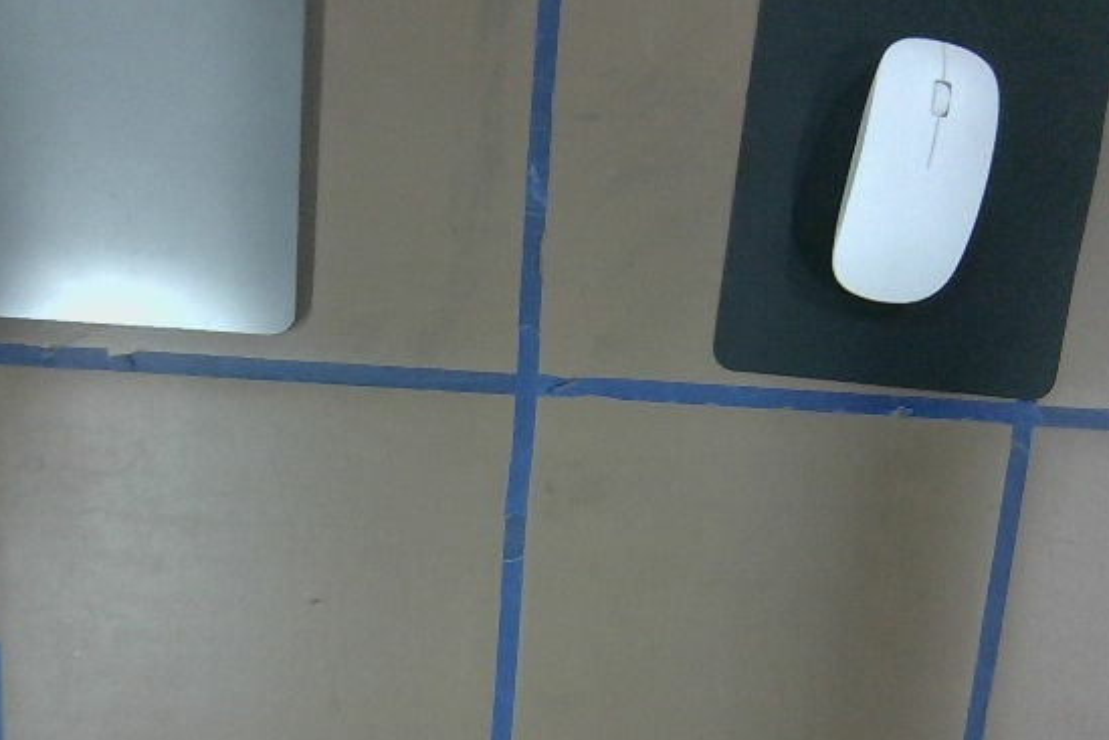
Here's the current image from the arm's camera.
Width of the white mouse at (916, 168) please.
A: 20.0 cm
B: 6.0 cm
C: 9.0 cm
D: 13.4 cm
B
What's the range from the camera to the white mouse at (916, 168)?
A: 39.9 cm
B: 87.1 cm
A
